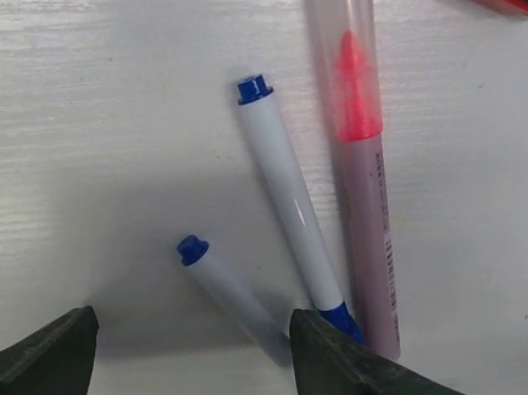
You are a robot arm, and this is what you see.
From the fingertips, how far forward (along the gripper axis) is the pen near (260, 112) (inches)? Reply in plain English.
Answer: The gripper's remaining advance to be level with the pen near (260, 112) is 1.1 in.
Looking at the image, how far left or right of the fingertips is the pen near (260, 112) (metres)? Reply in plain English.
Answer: Measured sideways from the fingers, the position of the pen near (260, 112) is 0.019 m to the right.
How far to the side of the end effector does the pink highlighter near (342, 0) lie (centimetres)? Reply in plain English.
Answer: Lining my fingers up with the pink highlighter near (342, 0) takes a sideways move of 3.7 cm to the right.
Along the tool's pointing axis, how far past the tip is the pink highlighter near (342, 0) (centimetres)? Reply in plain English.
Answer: The forward distance from the fingertips along the tool axis to the pink highlighter near (342, 0) is 3.9 cm.
